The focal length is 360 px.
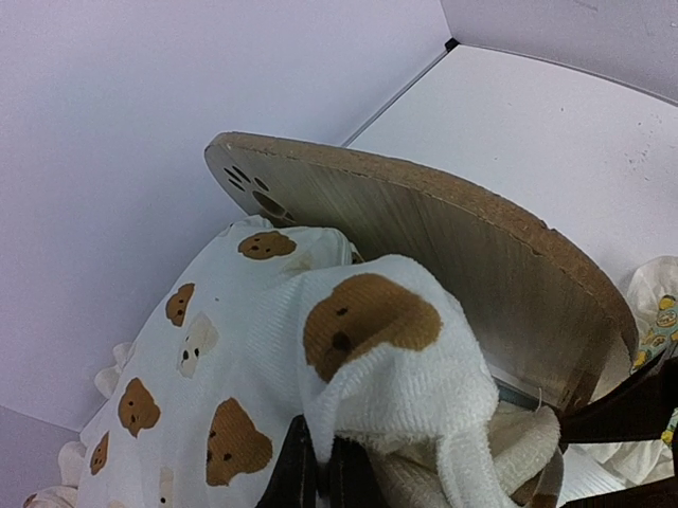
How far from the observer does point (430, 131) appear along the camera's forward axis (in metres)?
0.524

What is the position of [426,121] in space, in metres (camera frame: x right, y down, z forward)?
(0.157, -0.204, 0.543)

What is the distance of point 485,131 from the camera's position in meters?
0.472

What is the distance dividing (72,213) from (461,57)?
27.96 inches

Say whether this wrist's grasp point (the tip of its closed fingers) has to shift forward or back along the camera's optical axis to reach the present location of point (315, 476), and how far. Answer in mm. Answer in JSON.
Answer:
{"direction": "back", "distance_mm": 21}

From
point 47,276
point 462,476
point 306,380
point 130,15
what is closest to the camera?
point 462,476

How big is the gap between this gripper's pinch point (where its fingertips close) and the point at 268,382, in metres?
0.035

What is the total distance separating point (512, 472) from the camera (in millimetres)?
72

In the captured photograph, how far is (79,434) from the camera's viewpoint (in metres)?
0.548

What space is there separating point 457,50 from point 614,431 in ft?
2.330

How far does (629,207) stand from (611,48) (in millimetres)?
292

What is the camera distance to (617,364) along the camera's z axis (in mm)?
138

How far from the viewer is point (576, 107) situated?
41.5 centimetres

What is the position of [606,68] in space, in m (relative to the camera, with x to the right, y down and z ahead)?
(0.454, -0.294, 0.418)

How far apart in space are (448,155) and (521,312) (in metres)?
0.365

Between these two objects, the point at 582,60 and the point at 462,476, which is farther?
the point at 582,60

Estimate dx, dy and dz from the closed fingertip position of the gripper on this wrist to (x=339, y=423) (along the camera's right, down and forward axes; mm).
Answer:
(3, -14, -19)

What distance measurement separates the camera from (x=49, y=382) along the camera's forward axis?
0.489 meters

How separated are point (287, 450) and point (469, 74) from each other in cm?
65.1

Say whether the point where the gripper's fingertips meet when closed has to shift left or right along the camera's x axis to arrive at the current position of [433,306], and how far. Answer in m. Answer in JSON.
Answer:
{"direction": "right", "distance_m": 0.025}

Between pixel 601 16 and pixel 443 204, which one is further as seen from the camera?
pixel 601 16

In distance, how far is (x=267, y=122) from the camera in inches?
20.81

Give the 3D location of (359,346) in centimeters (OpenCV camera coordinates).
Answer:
(0.7, 2.3, 8.1)

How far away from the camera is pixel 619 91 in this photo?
1.274 feet

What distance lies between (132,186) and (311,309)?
457mm

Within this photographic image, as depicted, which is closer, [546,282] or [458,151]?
[546,282]

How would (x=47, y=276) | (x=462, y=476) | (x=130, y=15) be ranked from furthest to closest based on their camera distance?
1. (x=47, y=276)
2. (x=130, y=15)
3. (x=462, y=476)
